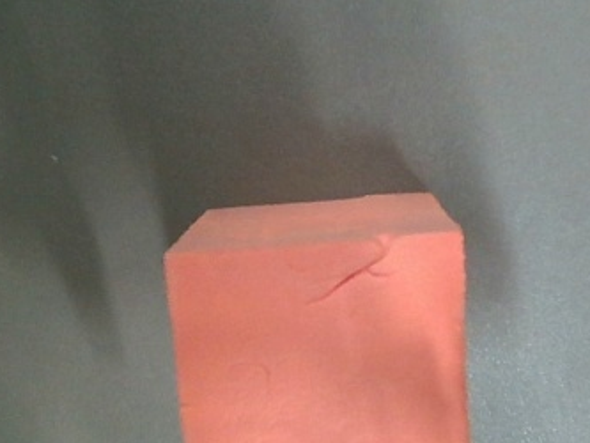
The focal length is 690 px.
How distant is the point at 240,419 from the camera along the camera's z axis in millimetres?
147

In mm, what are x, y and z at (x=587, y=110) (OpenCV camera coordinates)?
(78, -30, 178)

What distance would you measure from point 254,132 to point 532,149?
0.076m

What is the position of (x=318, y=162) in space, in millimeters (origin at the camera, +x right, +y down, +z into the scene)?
(7, -16, 188)

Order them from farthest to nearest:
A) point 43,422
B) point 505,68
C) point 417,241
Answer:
point 43,422 → point 505,68 → point 417,241

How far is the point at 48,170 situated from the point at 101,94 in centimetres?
2.6

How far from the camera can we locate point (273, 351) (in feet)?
0.474

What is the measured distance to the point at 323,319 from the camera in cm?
14.3

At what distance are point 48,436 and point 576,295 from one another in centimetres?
15.8

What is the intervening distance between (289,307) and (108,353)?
0.262ft

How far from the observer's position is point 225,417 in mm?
147

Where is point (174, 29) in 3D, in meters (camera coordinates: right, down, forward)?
(-0.032, -0.051, 0.186)

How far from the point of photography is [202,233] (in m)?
0.162

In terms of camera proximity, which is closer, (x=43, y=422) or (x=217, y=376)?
(x=217, y=376)

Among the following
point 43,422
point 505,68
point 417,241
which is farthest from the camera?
point 43,422

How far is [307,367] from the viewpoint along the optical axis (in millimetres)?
144

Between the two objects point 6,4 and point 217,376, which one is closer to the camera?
point 217,376

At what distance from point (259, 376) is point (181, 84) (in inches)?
3.35

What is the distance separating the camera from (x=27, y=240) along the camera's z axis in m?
0.199

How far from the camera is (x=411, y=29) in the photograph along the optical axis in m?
0.179

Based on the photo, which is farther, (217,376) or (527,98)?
(527,98)

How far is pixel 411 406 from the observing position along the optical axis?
14.3 cm

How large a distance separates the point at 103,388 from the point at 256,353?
7.7cm
